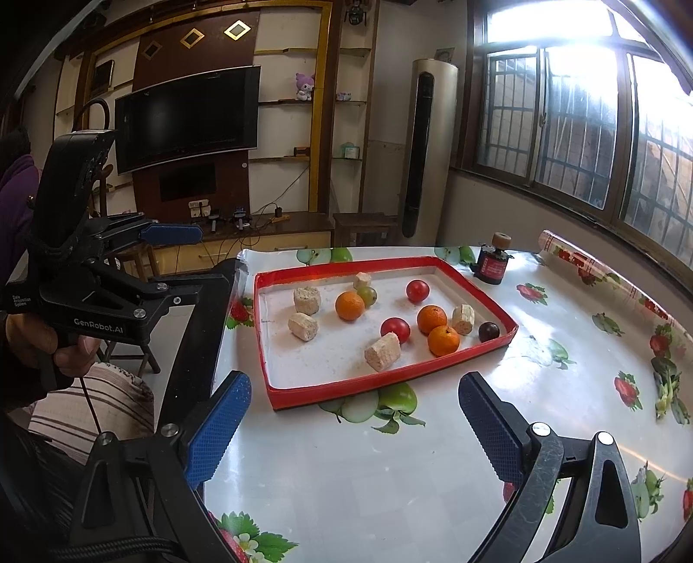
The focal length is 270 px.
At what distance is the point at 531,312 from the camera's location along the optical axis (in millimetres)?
376

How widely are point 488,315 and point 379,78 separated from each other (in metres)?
2.226

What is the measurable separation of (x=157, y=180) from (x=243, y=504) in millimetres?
2391

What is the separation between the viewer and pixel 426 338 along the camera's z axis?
30.8 cm

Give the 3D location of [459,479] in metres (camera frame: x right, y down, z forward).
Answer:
(0.085, 0.145, 0.165)

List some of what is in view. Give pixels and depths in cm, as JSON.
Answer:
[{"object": "green fruit", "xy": [368, 295], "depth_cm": 34.4}, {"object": "red-rimmed tray", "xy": [390, 381], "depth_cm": 23.6}, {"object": "dark plum", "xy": [488, 331], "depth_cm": 29.8}, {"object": "cork lid", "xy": [501, 240], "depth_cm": 40.9}]

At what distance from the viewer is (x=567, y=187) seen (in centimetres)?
117.0

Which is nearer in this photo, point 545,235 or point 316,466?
point 316,466

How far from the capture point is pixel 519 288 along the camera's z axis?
441 millimetres

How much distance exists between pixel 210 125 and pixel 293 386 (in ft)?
6.867

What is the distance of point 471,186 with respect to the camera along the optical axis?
5.884 feet

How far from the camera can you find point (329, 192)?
2054mm

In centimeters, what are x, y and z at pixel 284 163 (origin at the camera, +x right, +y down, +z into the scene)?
(-55.8, -108.6, 191.2)

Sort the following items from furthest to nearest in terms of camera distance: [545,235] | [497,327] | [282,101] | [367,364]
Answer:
[282,101] > [545,235] > [497,327] > [367,364]

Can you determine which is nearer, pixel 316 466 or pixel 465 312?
pixel 316 466

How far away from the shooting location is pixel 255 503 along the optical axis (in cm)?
14.0

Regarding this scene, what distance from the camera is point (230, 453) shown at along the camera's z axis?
0.563 ft

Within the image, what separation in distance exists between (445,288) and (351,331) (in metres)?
0.190
